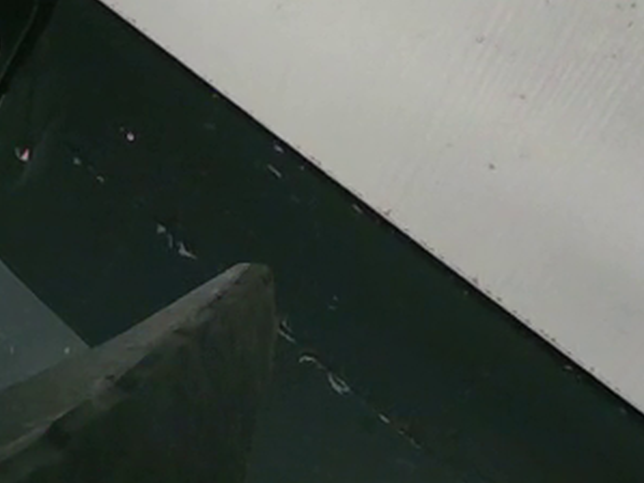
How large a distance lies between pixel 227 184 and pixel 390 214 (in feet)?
0.257

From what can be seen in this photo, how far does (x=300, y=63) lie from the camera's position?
0.391 m

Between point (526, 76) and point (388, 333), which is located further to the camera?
point (388, 333)

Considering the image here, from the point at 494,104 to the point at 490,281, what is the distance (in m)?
0.067

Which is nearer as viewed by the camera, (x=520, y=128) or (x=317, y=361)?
(x=520, y=128)

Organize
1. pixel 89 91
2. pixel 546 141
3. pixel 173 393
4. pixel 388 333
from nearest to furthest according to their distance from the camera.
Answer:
pixel 173 393
pixel 546 141
pixel 388 333
pixel 89 91

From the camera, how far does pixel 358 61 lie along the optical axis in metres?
0.377

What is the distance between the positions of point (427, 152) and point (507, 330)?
7.6cm

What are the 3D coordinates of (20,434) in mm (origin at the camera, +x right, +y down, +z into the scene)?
(-25, 16, 89)

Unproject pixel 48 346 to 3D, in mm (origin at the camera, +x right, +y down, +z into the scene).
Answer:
(-121, 46, 462)

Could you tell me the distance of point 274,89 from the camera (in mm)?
398

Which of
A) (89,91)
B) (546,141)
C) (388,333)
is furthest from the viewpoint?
(89,91)

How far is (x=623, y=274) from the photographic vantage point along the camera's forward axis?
32.4 cm

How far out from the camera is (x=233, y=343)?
0.135 meters

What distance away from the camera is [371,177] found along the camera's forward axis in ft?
1.231

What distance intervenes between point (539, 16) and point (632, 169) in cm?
6.8

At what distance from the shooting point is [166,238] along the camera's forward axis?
0.427 meters

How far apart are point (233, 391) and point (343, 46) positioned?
265 mm

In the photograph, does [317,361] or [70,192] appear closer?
[317,361]

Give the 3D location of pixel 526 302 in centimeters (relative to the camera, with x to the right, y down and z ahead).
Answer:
(7.7, 2.3, 34.3)

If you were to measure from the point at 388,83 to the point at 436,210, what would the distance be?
0.055 metres

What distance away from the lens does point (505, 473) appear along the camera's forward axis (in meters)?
0.350

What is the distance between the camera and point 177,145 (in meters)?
0.423
